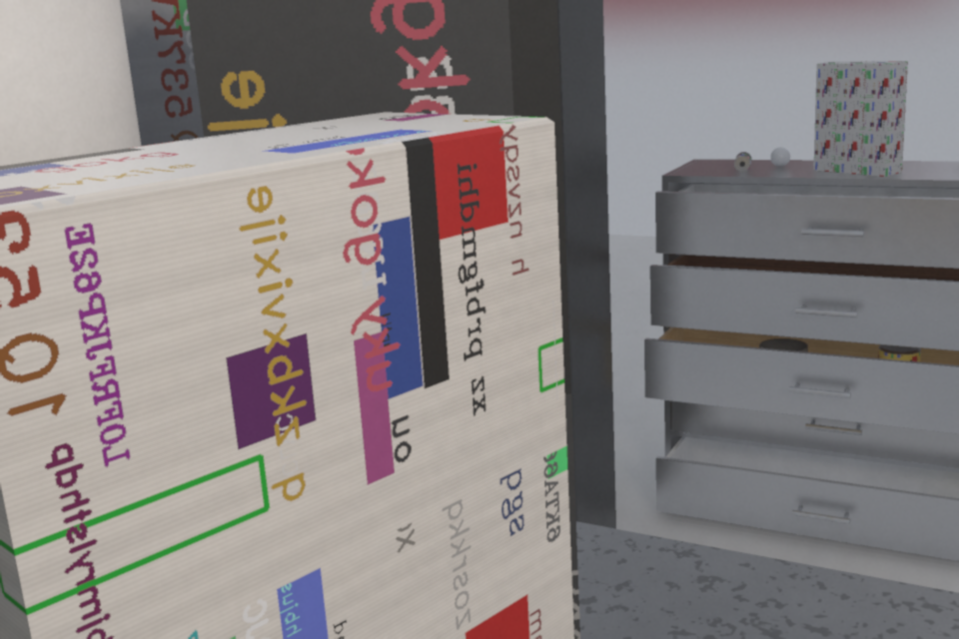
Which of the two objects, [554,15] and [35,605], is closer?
[35,605]

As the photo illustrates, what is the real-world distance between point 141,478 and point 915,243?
194.1 cm

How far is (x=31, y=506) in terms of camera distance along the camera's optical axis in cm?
10.9

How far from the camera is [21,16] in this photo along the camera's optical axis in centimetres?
15.2

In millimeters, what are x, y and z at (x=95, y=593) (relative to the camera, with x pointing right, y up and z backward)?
(-42, -30, -116)

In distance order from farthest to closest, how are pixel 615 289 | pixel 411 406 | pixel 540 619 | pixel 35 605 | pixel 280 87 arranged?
pixel 615 289
pixel 280 87
pixel 540 619
pixel 411 406
pixel 35 605

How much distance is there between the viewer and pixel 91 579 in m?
0.12

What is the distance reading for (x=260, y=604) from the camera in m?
0.13

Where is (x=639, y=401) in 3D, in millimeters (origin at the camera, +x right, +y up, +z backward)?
(440, -226, -2905)

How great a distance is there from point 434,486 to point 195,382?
4.4 cm

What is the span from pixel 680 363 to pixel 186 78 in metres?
1.82

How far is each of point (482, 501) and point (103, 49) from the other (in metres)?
0.09

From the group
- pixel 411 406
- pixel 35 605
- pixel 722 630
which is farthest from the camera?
pixel 722 630

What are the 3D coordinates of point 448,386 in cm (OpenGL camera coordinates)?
(-0.4, -1.0, -15.1)

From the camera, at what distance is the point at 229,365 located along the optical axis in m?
0.12

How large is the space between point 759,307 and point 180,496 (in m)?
1.96

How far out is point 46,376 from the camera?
4.27 inches

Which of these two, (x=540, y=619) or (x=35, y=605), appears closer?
(x=35, y=605)

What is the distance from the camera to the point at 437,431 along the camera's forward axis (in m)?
0.15

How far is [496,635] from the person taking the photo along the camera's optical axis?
0.17 metres

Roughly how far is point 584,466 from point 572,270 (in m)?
0.39

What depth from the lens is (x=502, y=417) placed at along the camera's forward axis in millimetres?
160
